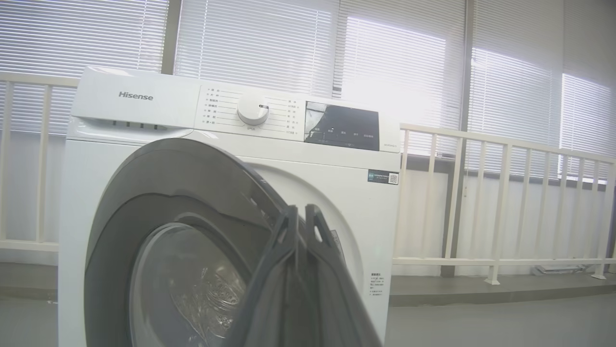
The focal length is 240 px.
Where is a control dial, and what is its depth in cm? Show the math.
Pixel: (253, 110)
Opposite edges: (237, 109), (268, 109)
Span in the image = 268 - 237 = 31 px
Physical span ≈ 5.2 cm
Distance from the camera = focal length × physical span / span in the image = 240 × 5.2 / 31 = 40.3 cm
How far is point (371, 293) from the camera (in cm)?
46.3
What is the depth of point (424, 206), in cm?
146.5
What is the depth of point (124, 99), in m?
0.387
